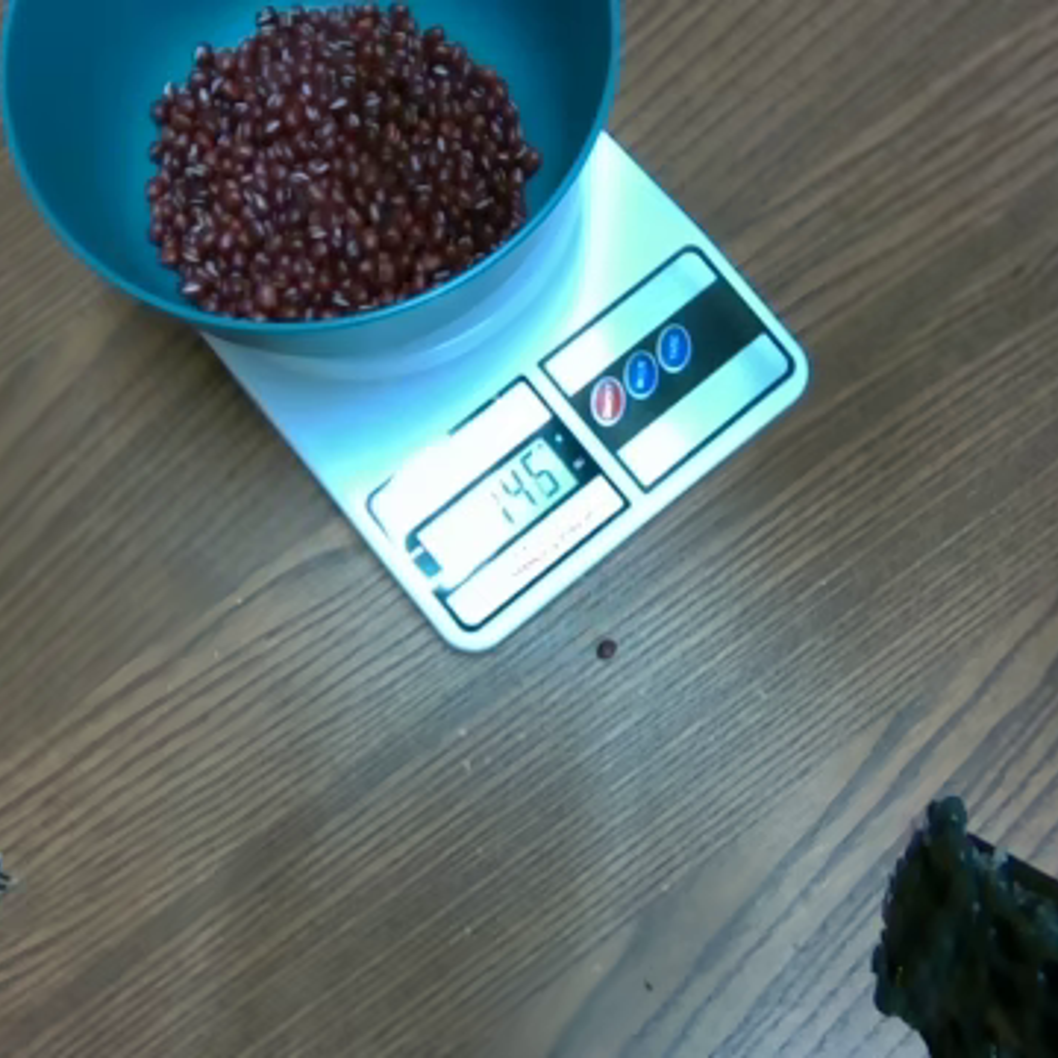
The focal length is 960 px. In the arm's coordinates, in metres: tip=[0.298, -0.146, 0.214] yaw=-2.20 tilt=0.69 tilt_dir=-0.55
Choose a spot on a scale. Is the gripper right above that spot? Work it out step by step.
Scale: at (689, 357)
Spot straight below the gripper: (491, 790)
Offset right in the image ≈ 0.064 m
Offset up in the image ≈ 0.139 m
Image right, in the arm's axes = (cos(yaw), sin(yaw)) = (cos(-2.20), sin(-2.20)) = (-0.589, -0.808)
Image up, in the arm's axes = (-sin(yaw), cos(yaw)) = (0.808, -0.589)
Move = offset right × image right + offset up × image up = 0.064 × (-0.589, -0.808) + 0.139 × (0.808, -0.589) = (0.075, -0.134) m
Target = tip + move = (0.298, -0.146) + (0.075, -0.134) = (0.373, -0.280) m
Distance to move = √(0.075² + (-0.134)²) = 0.154 m
Lined up (within 0.02 m)? 0.154 ≥ 0.02, so no
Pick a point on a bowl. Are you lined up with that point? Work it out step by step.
Bowl: at (69, 177)
Spot straight below the gripper: (491, 790)
Offset right in the image ≈ -0.119 m
Offset up in the image ≈ 0.168 m
Image right, in the arm's axes = (cos(yaw), sin(yaw)) = (cos(-2.20), sin(-2.20)) = (-0.589, -0.808)
Image up, in the arm's axes = (-sin(yaw), cos(yaw)) = (0.808, -0.589)
Move = offset right × image right + offset up × image up = -0.119 × (-0.589, -0.808) + 0.168 × (0.808, -0.589) = (0.206, -0.003) m
Target = tip + move = (0.298, -0.146) + (0.206, -0.003) = (0.504, -0.149) m
Distance to move = √(0.206² + (-0.003)²) = 0.206 m
Lined up (within 0.02 m)? 0.206 ≥ 0.02, so no
